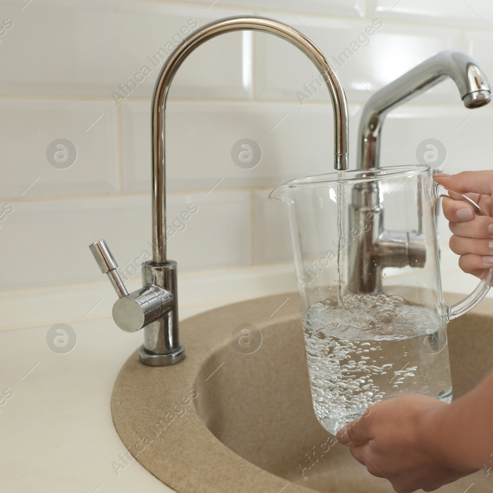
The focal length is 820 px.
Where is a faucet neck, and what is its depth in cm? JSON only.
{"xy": [170, 76], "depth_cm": 71.3}
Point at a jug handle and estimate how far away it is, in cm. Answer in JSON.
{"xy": [489, 276], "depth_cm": 72.1}
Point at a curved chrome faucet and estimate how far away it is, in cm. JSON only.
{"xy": [164, 270], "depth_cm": 73.2}
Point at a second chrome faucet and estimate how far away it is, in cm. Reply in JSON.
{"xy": [367, 193], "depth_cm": 71.1}
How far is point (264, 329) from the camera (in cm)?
84.1
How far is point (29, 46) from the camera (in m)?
0.80
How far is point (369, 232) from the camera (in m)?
0.76
